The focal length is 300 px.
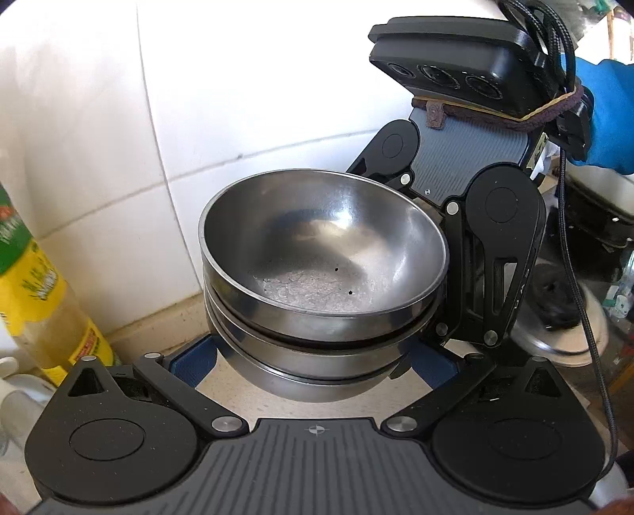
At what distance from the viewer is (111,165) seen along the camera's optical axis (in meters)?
0.199

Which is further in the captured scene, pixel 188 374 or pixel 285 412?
pixel 285 412

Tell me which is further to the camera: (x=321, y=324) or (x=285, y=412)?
(x=285, y=412)

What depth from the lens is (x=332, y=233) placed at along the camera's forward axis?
155mm

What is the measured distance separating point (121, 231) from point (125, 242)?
0.012 meters

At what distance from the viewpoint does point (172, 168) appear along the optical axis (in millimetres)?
234

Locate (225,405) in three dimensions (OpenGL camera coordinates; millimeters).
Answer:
(-82, -125, -240)

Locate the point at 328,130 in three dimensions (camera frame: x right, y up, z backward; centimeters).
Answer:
(1.4, 14.9, -29.9)

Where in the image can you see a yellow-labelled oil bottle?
[35, 289]

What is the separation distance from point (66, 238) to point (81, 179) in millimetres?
59

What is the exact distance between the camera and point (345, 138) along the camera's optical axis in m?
0.316

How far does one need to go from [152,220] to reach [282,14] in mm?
234

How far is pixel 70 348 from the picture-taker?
0.165 m

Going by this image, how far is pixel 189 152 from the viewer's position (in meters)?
0.235

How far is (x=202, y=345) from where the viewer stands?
0.372 feet

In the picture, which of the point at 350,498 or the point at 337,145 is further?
the point at 337,145

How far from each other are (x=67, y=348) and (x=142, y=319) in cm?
12.1

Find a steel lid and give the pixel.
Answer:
(562, 317)

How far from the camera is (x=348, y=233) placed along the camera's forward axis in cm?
15.3
